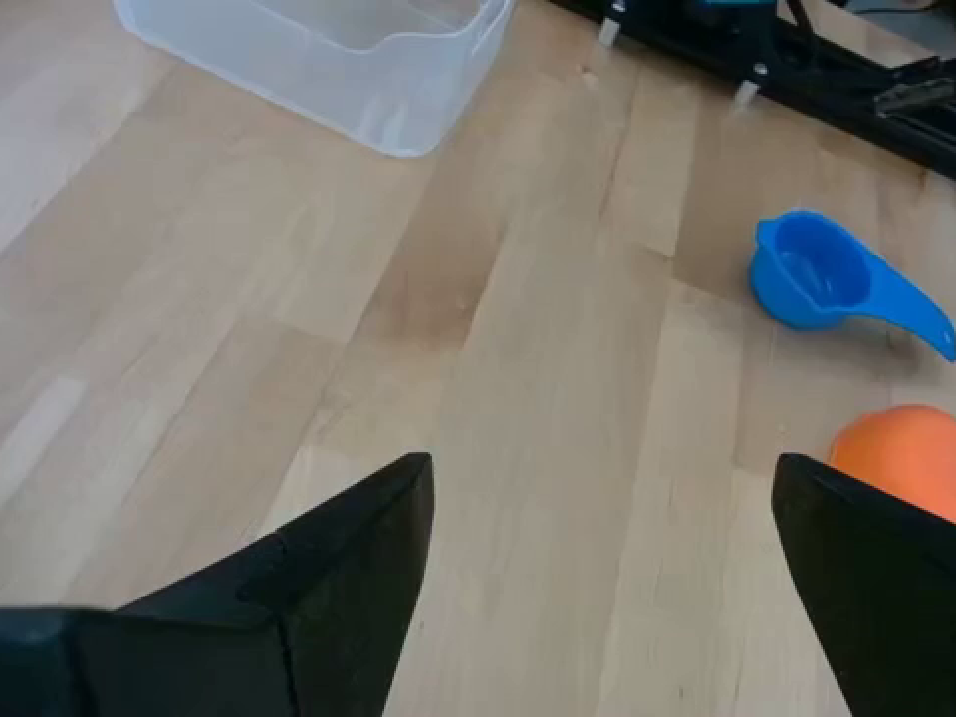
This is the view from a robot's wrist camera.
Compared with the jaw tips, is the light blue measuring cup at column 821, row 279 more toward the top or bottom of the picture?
The light blue measuring cup at column 821, row 279 is closer to the top edge than the jaw tips.
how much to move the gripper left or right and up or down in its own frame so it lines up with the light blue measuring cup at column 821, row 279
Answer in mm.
Move the gripper 148 mm right and 23 mm down.
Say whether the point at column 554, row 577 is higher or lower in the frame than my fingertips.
The point at column 554, row 577 is lower in the frame.
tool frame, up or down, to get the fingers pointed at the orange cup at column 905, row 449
In the gripper frame, the vertical direction toward the orange cup at column 905, row 449 is down.
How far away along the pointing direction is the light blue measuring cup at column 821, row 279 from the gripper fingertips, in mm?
About 264 mm, forward only.
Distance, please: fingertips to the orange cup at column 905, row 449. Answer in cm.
Approximately 24.8 cm.
